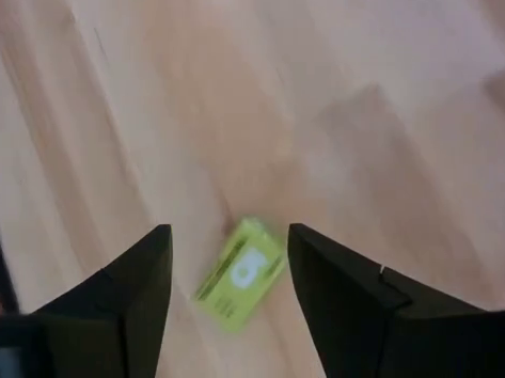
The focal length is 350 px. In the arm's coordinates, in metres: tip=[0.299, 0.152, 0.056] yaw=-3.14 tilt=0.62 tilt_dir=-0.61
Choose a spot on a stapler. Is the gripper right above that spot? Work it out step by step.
Stapler: at (239, 273)
Where the gripper would land: (295, 221)
Offset right in the picture: about -0.022 m
Offset up in the picture: about -0.025 m
Picture right, in the arm's axes = (cos(yaw), sin(yaw)) = (cos(-3.14), sin(-3.14)) = (-1.000, -0.002)
Picture up, in the arm's axes = (-sin(yaw), cos(yaw)) = (0.002, -1.000)
Move = offset right * picture right + offset up * picture up = -0.022 * (-1.000, -0.002) + (-0.025) * (0.002, -1.000) = (0.022, 0.025) m
New position = tip + move = (0.299, 0.152) + (0.022, 0.025) = (0.321, 0.177) m
Length of the move = sqrt(0.022^2 + 0.025^2) = 0.033 m
Lined up (within 0.02 m)? 0.033 >= 0.02, so no
